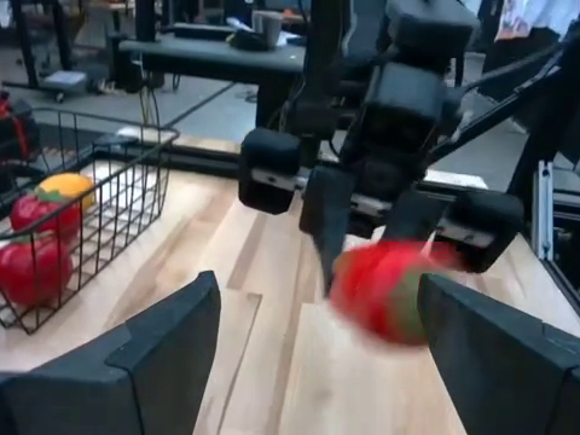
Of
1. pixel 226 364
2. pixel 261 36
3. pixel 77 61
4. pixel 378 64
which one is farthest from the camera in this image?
pixel 77 61

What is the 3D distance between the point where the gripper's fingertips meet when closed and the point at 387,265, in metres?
0.036

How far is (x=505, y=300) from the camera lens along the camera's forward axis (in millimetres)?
467

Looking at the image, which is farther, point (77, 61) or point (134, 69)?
point (77, 61)

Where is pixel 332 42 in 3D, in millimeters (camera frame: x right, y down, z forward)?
(59, -241, 541)

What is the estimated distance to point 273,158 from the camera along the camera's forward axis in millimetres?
261

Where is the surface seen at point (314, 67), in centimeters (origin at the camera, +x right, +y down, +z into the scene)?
(3.5, -21.6, 56.3)

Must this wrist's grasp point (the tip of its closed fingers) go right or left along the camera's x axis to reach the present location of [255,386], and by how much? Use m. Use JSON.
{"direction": "left", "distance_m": 0.038}

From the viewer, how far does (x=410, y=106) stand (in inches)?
9.07

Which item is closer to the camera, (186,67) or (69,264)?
(69,264)

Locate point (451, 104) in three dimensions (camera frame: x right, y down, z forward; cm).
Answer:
(9.6, -6.7, 23.4)

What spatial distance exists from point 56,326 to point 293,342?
224 mm

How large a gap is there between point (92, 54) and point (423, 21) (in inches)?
202.72

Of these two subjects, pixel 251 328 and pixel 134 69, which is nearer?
pixel 251 328

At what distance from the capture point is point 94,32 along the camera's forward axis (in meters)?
4.486

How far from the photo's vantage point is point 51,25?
3860 mm

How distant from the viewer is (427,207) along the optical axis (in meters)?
0.245

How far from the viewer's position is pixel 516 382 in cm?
6.8

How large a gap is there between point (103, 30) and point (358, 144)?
527.7 centimetres

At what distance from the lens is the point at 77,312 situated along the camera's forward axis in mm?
380

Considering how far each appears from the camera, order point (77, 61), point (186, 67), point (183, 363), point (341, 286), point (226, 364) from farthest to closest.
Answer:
point (77, 61) → point (186, 67) → point (226, 364) → point (341, 286) → point (183, 363)

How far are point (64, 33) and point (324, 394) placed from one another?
4655 mm

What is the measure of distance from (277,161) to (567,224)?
590mm

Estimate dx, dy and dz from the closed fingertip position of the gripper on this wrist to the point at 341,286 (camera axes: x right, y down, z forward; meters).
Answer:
(0.012, 0.008, 0.050)

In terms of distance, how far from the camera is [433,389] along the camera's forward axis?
1.134ft

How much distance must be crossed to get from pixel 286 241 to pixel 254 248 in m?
0.048

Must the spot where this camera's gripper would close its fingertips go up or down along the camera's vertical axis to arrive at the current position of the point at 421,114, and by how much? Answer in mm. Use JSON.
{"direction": "up", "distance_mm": 81}
